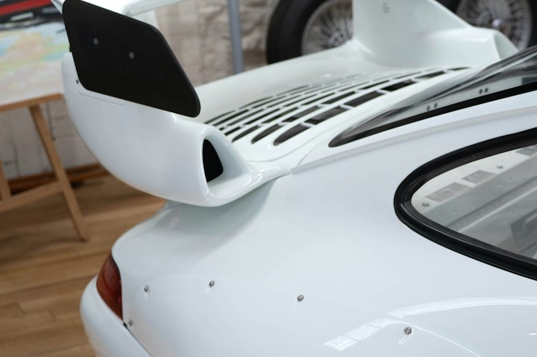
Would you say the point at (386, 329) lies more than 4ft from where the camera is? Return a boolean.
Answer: True
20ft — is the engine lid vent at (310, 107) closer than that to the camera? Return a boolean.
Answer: True
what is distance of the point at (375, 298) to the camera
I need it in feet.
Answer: About 7.6ft
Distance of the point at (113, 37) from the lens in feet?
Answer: About 8.3ft
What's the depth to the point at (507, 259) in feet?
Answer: About 7.4ft
